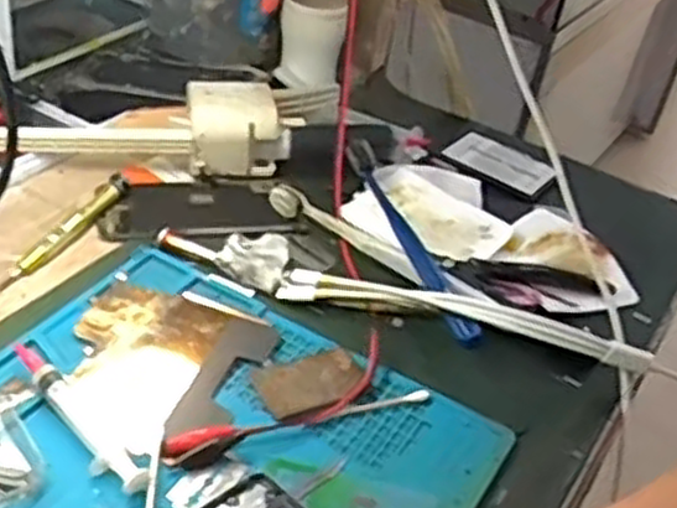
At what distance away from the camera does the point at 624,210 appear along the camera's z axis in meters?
0.766

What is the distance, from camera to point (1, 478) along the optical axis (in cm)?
41.3

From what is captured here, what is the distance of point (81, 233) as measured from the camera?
0.581 metres

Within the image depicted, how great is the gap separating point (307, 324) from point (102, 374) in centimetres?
12.6

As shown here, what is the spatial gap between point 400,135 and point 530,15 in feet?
2.497

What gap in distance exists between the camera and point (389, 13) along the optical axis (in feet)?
2.451

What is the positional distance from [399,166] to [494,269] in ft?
0.410

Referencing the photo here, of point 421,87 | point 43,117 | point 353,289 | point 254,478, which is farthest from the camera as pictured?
point 421,87

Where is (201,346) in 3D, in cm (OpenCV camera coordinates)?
(-7.6, 5.1, 50.6)

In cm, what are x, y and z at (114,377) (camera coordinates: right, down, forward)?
(-11.6, 6.4, 47.3)

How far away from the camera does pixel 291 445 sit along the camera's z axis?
460mm

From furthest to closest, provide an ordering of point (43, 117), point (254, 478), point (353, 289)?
point (43, 117) > point (353, 289) > point (254, 478)

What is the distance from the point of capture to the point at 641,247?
0.785 metres

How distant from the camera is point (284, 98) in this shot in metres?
0.726

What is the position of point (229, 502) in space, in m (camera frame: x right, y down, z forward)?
(-0.050, 0.114, 0.422)

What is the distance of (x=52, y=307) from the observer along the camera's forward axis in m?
0.520

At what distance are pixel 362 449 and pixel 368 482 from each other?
0.83 inches

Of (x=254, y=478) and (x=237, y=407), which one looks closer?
(x=254, y=478)

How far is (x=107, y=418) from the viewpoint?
44.7 centimetres

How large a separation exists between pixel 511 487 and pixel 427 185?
0.265 meters

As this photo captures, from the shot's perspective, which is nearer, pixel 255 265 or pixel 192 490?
pixel 192 490

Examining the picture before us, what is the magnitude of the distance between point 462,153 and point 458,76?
6.6 centimetres

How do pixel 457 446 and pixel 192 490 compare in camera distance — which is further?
pixel 457 446
